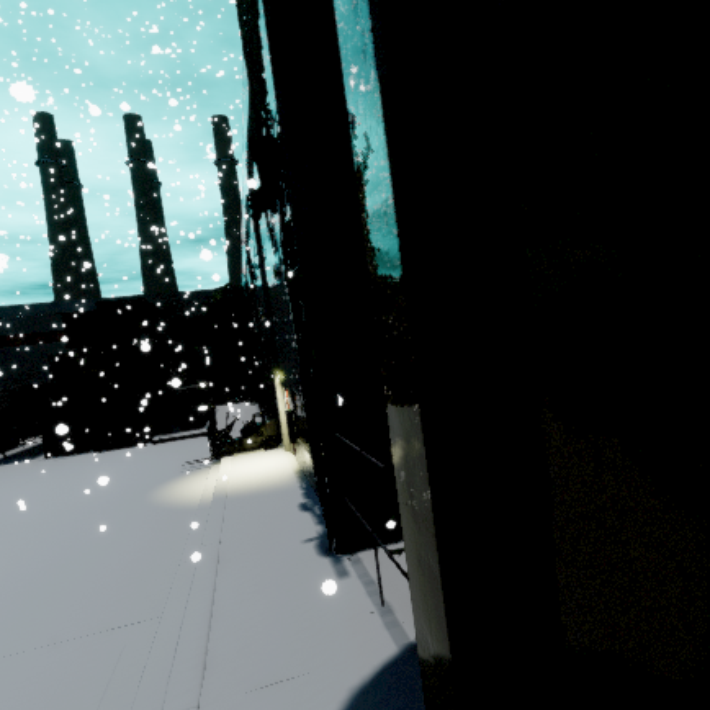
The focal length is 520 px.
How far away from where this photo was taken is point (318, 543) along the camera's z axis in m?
9.11

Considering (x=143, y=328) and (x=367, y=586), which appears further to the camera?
(x=143, y=328)

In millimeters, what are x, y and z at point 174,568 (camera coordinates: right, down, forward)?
(-3234, 3928, 9833)

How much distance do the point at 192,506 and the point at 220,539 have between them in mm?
4492

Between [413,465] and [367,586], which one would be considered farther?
[367,586]

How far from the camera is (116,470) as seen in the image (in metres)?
22.4

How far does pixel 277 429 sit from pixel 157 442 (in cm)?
1204

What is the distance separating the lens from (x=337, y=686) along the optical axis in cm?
501

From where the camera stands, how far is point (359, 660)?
17.7 feet

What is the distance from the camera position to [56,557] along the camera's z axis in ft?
38.5

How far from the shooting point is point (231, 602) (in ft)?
24.1

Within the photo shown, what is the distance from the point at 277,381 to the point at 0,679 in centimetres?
1279

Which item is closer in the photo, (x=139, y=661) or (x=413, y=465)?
(x=413, y=465)

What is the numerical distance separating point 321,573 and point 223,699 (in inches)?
108

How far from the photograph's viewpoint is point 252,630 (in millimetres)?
6429

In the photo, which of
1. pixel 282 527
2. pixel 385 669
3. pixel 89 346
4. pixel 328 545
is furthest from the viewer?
pixel 89 346

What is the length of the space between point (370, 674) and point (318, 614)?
5.14ft

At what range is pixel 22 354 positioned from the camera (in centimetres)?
4805

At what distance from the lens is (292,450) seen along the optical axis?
18.6m

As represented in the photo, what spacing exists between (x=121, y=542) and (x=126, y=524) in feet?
5.16

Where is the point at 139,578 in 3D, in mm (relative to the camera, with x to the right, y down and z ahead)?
(-3751, 3996, 9631)

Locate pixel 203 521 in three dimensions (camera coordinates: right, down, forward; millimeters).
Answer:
(-3424, 3886, 12430)

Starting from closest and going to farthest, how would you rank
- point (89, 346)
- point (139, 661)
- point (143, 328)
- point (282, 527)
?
point (139, 661) < point (282, 527) < point (89, 346) < point (143, 328)
